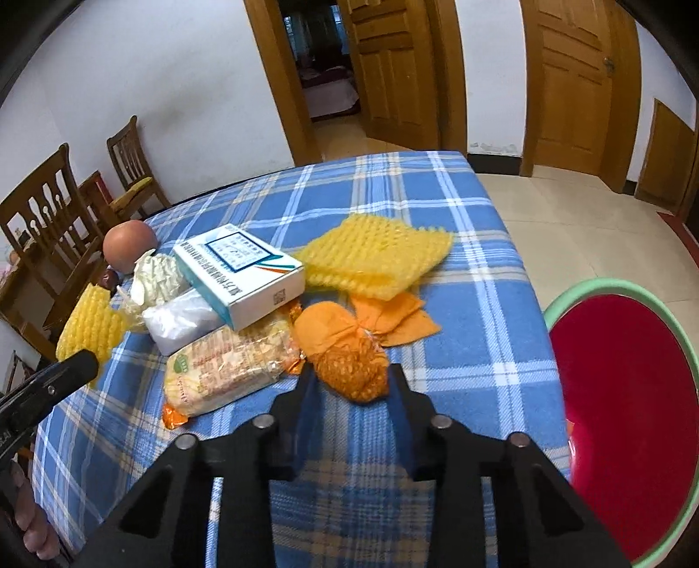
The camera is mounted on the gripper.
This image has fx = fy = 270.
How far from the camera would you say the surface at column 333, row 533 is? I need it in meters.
0.086 meters, roughly.

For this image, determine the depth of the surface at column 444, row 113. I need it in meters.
Roughly 1.132 meters.

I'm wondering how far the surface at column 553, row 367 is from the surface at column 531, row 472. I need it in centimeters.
8.3 centimeters

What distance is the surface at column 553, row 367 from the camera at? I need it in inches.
About 4.3 inches.

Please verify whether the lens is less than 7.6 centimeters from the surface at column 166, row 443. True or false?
false

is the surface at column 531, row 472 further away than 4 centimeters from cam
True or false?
true

